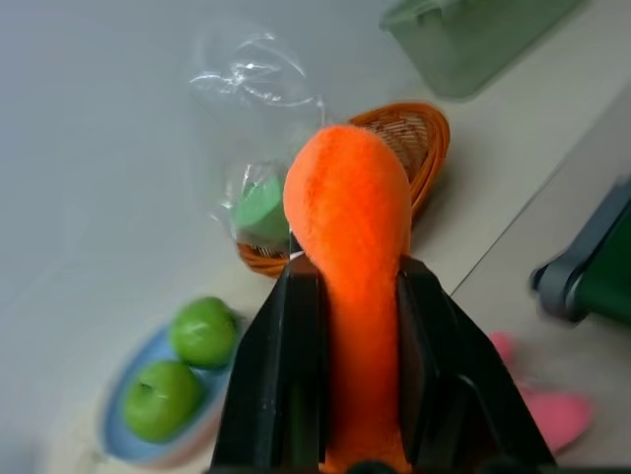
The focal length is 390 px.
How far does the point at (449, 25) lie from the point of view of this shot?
473 millimetres
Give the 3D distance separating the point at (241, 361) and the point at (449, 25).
528 millimetres
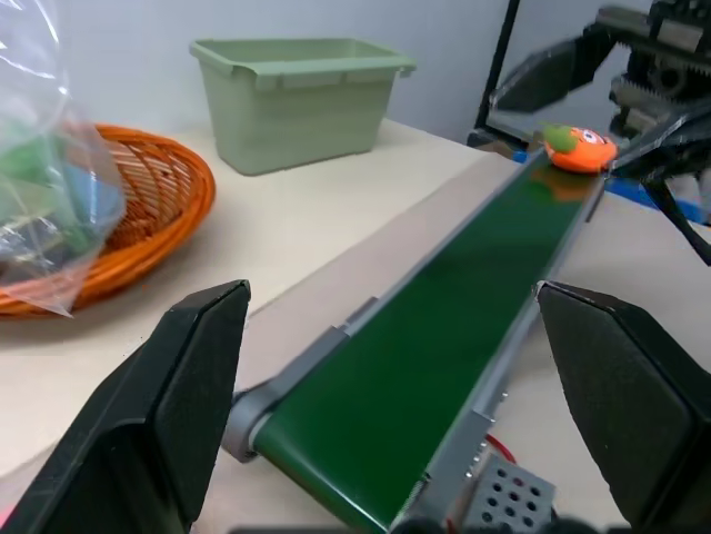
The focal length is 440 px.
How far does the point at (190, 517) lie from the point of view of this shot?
68 millimetres
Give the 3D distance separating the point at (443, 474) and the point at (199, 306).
172 millimetres
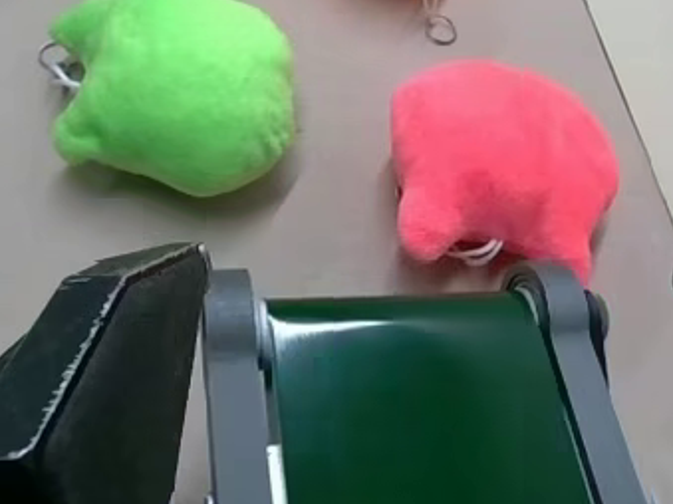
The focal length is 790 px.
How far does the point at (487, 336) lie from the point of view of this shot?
216 millimetres
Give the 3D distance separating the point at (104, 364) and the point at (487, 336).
161 millimetres
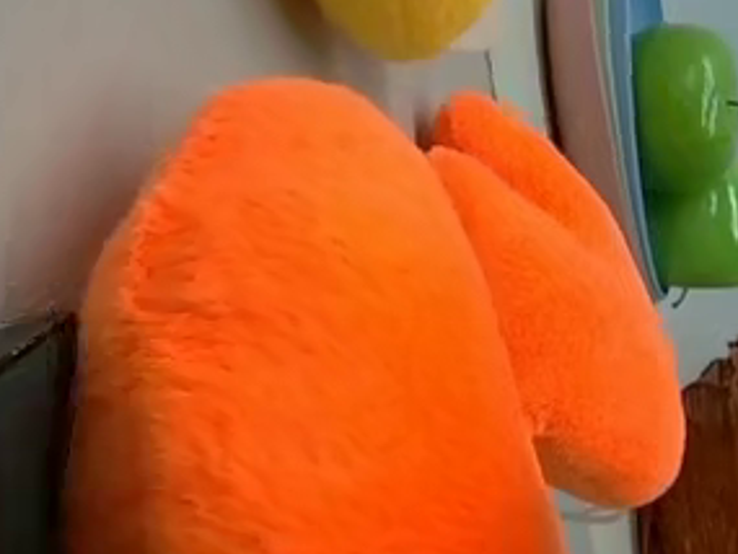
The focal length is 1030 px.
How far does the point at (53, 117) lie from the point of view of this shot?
113 millimetres
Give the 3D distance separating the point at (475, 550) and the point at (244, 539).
24 millimetres
